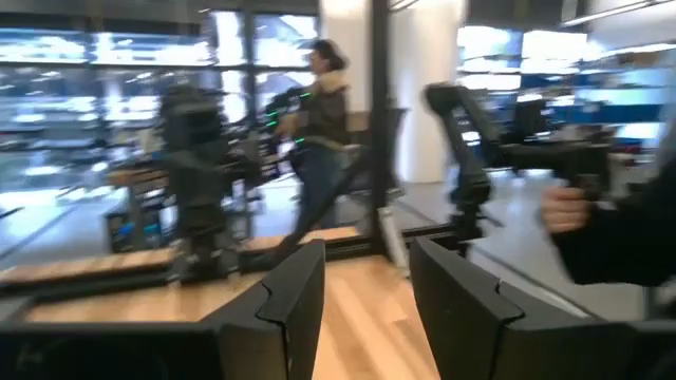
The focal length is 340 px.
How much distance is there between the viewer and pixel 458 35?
13.850 feet

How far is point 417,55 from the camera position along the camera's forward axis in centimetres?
414.7

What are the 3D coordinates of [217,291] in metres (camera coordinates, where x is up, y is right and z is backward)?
(-0.179, -0.223, -0.618)

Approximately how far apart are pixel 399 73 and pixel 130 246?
339.5 cm

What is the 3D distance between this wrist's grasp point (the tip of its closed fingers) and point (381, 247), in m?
0.654

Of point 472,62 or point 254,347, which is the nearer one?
point 254,347

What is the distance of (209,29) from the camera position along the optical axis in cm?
374.5

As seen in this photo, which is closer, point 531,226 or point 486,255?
point 486,255

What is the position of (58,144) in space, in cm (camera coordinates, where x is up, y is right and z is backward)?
(53.8, -307.7, -369.2)

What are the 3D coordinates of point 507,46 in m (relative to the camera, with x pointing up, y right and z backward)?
(1.877, 2.143, -4.346)

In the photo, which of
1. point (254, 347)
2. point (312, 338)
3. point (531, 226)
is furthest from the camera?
point (531, 226)

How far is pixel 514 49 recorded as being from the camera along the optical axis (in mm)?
4359

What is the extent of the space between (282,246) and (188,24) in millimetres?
3911

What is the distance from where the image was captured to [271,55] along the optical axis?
12.820 ft

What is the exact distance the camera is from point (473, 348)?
0.068 meters

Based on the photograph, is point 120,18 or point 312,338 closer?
point 312,338

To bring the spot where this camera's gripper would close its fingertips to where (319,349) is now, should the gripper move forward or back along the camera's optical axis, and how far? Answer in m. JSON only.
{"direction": "forward", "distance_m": 0.355}

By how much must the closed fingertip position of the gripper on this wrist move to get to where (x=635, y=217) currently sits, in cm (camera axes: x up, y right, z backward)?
(-1.4, 38.0, -33.7)

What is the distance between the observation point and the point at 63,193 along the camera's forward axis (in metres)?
3.807

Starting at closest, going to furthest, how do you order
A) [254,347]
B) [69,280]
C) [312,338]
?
[254,347] < [312,338] < [69,280]

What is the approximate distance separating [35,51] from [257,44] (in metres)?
2.250

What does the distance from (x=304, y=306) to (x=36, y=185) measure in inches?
195.94

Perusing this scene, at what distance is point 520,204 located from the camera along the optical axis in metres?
3.961

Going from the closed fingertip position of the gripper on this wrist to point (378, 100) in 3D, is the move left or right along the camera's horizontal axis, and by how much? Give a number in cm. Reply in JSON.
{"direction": "right", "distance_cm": 6.5}

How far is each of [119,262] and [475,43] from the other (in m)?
4.660

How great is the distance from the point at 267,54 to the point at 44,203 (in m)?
3.017

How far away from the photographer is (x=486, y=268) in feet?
8.171
